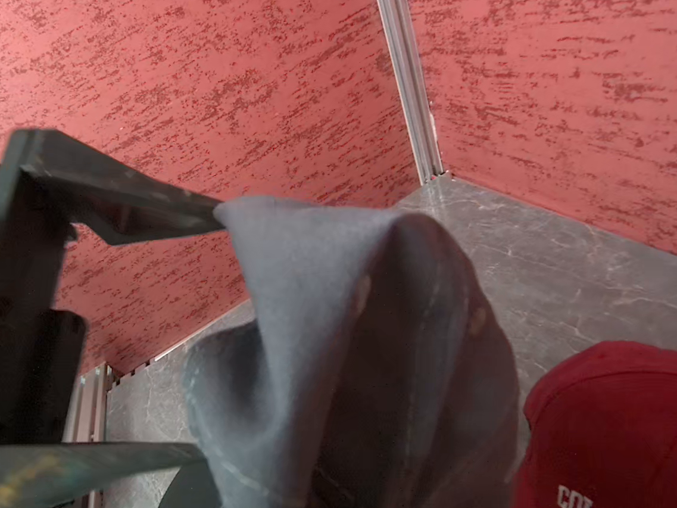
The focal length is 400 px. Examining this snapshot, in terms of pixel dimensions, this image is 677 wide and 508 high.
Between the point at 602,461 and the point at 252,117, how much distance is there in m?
0.593

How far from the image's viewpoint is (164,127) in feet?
1.960

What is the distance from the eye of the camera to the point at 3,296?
12.4cm

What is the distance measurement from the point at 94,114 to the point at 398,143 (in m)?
0.546

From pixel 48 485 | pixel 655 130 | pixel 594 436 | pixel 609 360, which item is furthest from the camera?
pixel 655 130

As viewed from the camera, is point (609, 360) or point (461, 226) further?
point (461, 226)

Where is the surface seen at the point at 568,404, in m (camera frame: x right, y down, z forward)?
(0.161, 0.100, 0.320)

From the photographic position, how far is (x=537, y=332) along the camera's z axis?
48.7cm

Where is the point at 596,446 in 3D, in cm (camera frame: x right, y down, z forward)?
(16.2, 11.6, 29.2)

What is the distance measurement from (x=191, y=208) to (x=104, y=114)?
0.522 meters

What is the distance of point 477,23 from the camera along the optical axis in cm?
58.9

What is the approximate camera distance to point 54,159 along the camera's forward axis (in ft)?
0.450

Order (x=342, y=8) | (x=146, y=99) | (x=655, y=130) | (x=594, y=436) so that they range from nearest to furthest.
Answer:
(x=594, y=436)
(x=655, y=130)
(x=146, y=99)
(x=342, y=8)

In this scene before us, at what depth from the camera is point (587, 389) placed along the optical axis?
1.037 ft

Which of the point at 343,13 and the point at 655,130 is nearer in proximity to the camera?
the point at 655,130

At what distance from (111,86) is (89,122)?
0.201 ft

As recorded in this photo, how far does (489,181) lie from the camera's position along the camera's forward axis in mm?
750

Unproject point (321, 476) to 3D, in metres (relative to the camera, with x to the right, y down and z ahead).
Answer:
(-0.004, 0.044, 0.087)

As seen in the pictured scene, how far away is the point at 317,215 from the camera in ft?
0.304

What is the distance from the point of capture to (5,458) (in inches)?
4.14

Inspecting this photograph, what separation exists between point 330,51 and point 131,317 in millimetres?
562

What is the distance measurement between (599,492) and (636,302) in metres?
0.265
